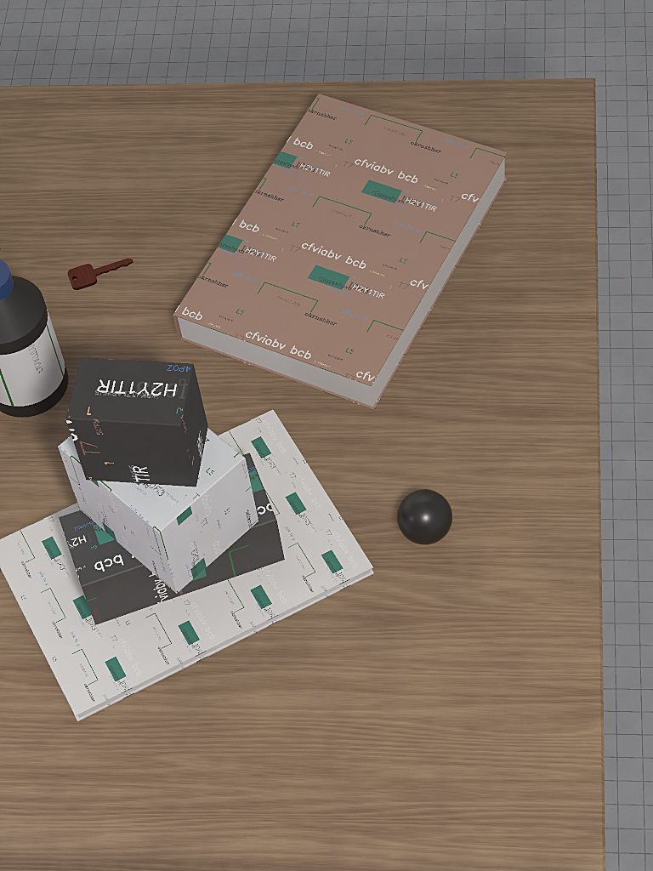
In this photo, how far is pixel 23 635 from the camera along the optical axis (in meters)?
1.464

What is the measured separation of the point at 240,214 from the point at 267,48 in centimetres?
143.0

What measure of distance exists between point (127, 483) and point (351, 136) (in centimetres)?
43.9

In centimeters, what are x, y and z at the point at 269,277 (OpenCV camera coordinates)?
(-4.4, -12.2, 158.7)

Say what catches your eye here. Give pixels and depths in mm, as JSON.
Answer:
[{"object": "book", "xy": [343, 250], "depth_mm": 1596}, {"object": "ball", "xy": [424, 516], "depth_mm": 1448}]

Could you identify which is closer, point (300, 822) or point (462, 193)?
point (300, 822)

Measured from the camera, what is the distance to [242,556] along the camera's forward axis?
56.97 inches

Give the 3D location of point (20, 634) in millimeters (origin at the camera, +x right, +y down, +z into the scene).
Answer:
(-218, 142, 1465)

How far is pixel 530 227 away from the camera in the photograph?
163.4cm

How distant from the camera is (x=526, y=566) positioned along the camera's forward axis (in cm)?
146.0

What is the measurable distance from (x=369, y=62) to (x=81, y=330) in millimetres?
1450

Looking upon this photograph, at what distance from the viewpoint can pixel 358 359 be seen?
153.6 centimetres

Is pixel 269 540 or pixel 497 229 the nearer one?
pixel 269 540

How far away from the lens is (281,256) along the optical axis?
5.242 feet

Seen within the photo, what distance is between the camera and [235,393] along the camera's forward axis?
1.567 m

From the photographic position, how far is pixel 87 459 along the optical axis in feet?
4.382

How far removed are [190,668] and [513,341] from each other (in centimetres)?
36.1
